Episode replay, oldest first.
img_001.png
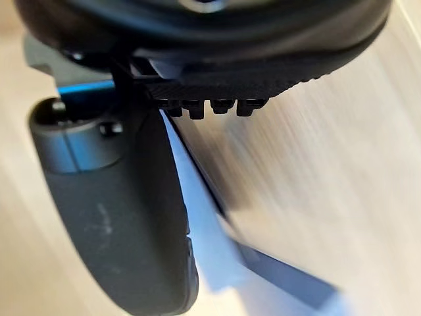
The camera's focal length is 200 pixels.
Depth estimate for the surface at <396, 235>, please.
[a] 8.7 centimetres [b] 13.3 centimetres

b

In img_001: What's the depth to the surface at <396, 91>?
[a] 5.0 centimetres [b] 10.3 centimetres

b

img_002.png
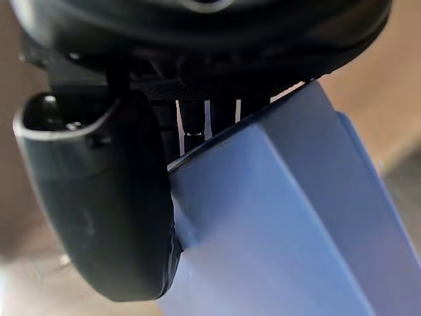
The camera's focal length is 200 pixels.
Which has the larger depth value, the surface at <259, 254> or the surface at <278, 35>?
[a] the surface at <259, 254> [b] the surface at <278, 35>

a

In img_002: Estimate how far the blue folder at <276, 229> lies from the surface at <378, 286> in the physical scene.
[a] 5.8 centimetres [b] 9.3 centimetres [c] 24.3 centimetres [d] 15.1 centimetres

a

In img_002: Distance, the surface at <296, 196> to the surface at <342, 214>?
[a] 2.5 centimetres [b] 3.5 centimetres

a

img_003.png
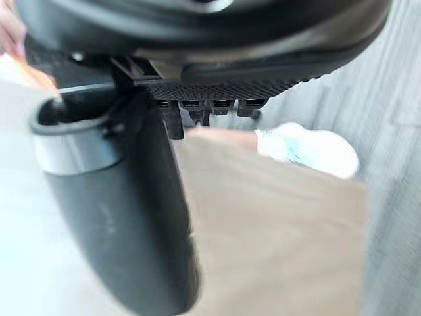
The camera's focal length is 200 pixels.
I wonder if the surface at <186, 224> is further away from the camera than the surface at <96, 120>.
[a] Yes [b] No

a

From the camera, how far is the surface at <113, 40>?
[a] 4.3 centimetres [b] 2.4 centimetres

a

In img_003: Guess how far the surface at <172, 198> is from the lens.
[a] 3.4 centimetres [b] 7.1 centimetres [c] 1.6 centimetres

b

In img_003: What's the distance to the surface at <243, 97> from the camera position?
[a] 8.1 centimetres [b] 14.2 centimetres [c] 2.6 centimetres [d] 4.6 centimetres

a

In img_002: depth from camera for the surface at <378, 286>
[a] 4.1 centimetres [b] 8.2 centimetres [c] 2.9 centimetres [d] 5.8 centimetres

b

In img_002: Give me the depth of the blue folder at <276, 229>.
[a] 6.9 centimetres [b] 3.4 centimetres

a

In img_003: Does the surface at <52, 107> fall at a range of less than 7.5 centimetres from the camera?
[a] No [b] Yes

b

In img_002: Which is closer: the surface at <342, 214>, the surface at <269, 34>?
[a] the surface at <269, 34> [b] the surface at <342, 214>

a

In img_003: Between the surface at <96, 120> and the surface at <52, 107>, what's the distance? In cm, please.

1.5 centimetres.

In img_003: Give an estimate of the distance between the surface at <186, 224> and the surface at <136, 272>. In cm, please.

2.4 centimetres.

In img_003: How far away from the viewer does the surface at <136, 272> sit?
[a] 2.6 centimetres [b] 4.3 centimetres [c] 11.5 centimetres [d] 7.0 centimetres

d

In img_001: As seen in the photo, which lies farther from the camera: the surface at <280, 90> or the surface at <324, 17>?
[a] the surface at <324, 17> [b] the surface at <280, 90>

b

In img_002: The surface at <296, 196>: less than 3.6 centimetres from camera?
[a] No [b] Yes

a

